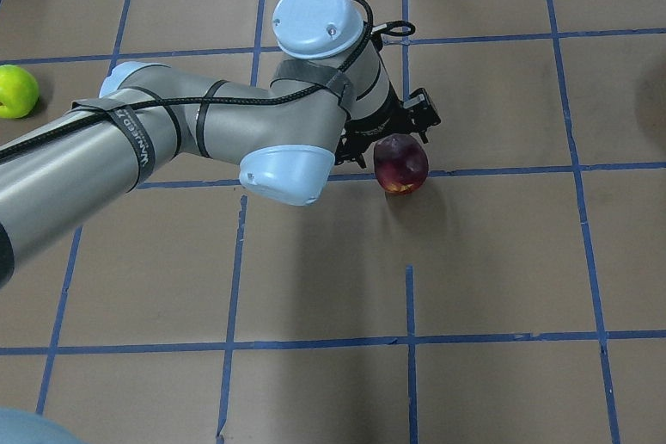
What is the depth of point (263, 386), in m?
0.772
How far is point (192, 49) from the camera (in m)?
0.998
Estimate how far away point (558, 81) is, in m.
0.938
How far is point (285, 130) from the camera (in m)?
0.517
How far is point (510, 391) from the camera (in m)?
0.751
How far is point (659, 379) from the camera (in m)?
0.746
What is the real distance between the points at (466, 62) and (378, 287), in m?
0.387
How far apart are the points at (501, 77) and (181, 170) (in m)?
0.513
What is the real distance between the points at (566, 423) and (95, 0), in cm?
100.8
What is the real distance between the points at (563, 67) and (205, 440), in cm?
73.7
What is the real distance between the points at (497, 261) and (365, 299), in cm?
18.8
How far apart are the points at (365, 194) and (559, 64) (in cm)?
37.1
